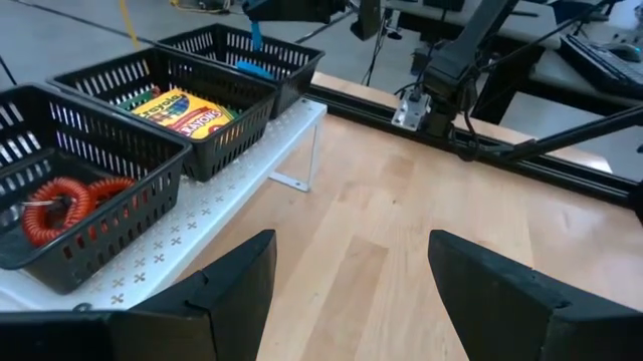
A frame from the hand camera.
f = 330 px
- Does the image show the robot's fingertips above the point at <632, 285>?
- Yes.
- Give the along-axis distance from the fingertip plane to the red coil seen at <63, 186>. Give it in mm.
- Around 108mm to go.
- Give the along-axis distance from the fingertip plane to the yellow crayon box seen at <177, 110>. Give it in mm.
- Around 203mm to go.
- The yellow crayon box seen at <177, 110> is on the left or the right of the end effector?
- It's left for the yellow crayon box seen at <177, 110>.
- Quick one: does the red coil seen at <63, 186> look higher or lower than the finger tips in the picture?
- In the picture, the red coil seen at <63, 186> appears higher than the finger tips.
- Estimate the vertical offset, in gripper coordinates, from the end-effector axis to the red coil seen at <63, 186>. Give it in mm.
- In the tool frame, the vertical correction needed to align with the red coil seen at <63, 186> is 21mm down.
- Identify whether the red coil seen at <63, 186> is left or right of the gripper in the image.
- Looks like left.
